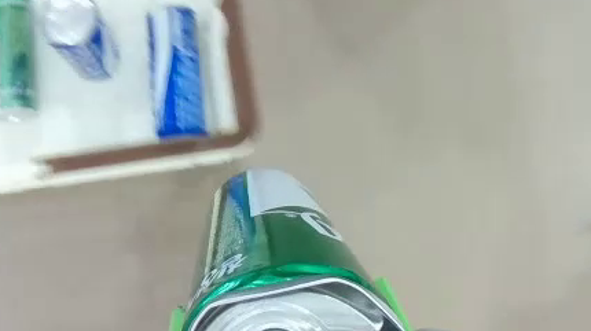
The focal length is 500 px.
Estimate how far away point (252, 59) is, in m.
0.534
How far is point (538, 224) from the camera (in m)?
0.592
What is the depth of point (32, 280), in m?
0.477
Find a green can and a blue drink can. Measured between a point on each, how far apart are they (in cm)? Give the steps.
Green can: at (10, 13), depth ≈ 46.0 cm
Blue drink can: at (175, 61), depth ≈ 47.4 cm
Gap across the image ≈ 18.5 cm
Depth gap = 47.4 - 46.0 = 1.4 cm
Total distance = √(gap across the image² + depth gap²) = √(18.5² + 1.4²) = 18.6 cm
